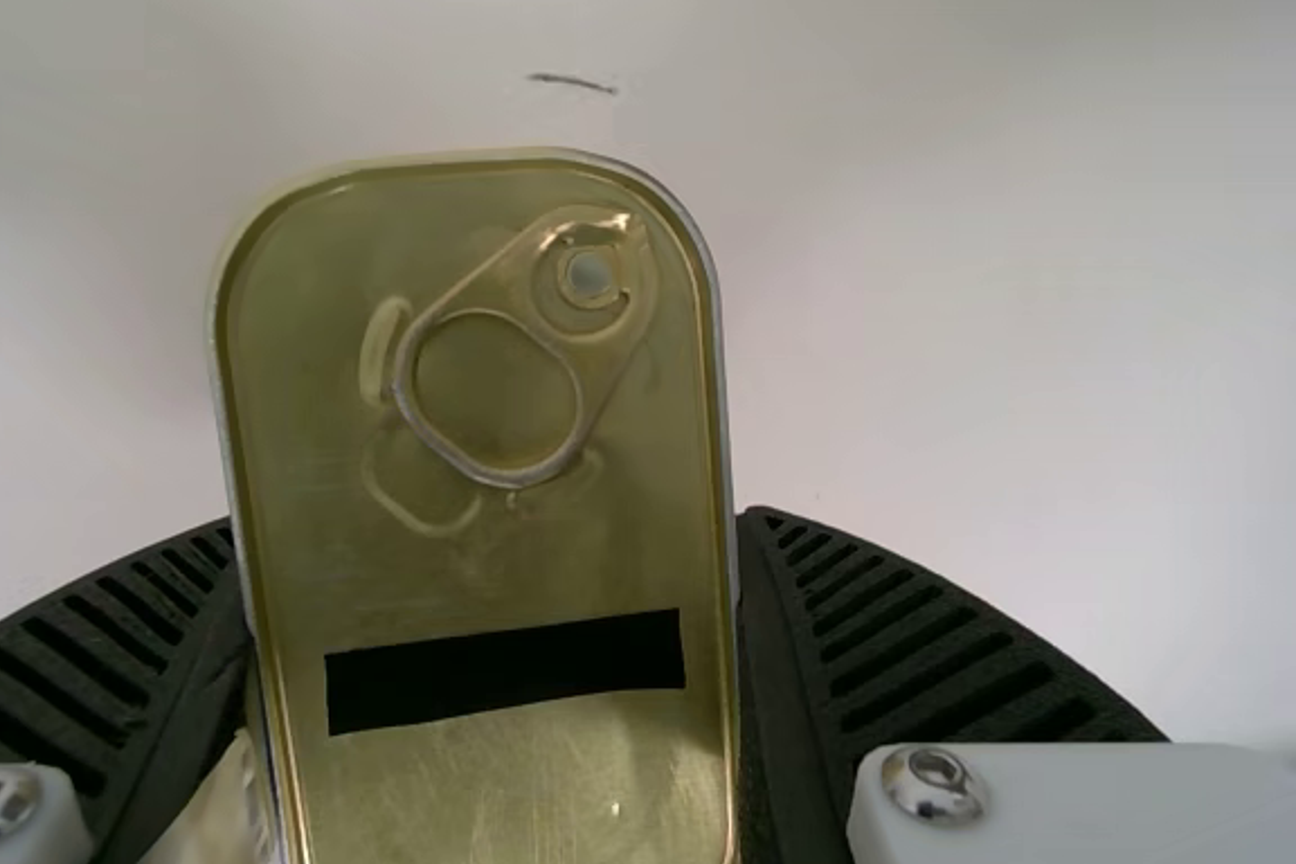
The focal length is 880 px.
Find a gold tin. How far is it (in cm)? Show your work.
Location: (509, 826)
Edge pixels: (247, 601), (734, 561)
Size in the image = √((734 - 247)² + (601 - 561)²) = 489 px
Actual size ≈ 5.6 cm
Distance from the camera = focal length · actual size / size in the image = 880 · 5.6 / 489 = 10.1 cm
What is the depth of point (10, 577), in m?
0.220
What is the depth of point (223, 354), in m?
0.096
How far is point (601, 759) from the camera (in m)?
0.105
